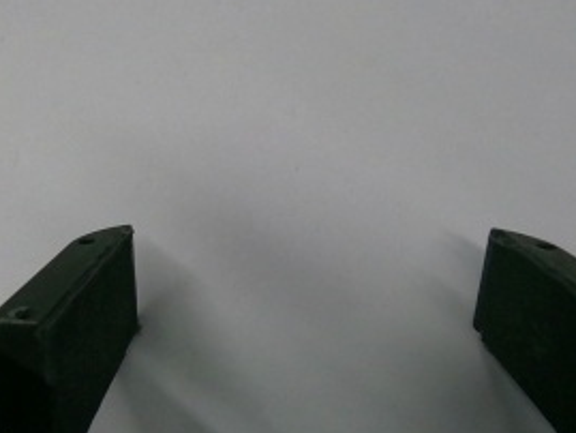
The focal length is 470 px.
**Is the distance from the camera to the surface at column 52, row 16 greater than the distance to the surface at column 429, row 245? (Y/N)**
Y.

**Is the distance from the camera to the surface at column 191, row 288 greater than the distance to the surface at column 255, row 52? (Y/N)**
N.

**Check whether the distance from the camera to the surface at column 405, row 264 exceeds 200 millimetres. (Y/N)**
N.

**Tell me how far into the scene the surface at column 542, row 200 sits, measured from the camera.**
About 122 millimetres.

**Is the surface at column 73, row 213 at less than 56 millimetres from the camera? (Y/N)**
N.

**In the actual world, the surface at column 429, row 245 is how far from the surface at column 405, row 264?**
About 8 millimetres.

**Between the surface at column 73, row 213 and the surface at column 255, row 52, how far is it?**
About 73 millimetres.

